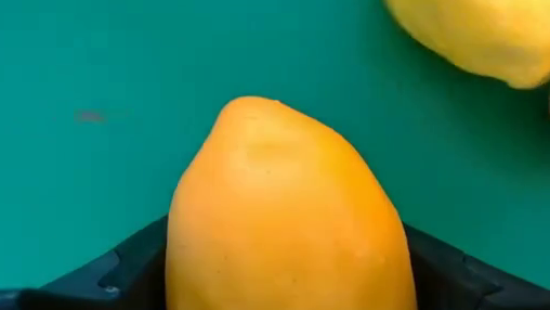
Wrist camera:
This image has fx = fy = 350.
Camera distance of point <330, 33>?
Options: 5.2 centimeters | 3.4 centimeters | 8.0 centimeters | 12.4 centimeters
12.4 centimeters
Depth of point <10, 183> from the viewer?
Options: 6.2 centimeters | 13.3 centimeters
13.3 centimeters
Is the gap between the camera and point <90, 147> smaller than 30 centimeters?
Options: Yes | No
Yes
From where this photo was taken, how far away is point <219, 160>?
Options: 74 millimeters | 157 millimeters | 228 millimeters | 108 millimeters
74 millimeters
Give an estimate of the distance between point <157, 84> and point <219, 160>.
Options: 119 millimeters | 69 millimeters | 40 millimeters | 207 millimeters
69 millimeters
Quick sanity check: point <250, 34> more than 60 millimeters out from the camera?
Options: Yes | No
Yes
